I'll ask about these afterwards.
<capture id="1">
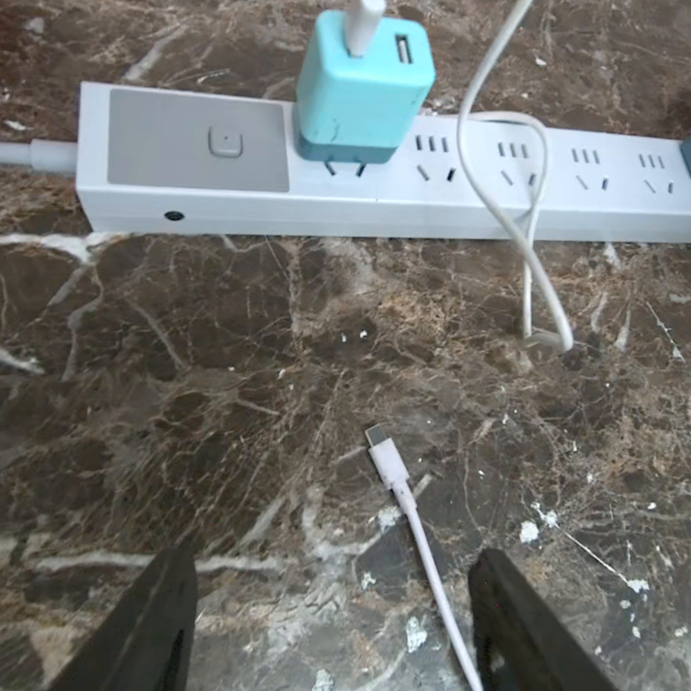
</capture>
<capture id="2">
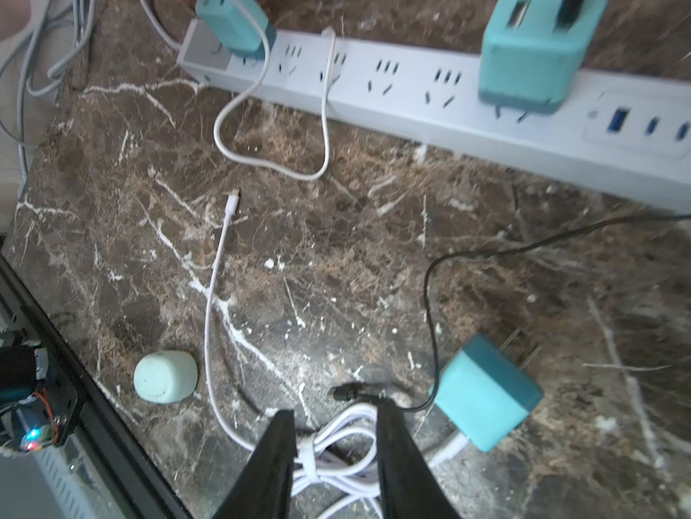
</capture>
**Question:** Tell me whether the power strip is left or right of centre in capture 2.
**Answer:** right

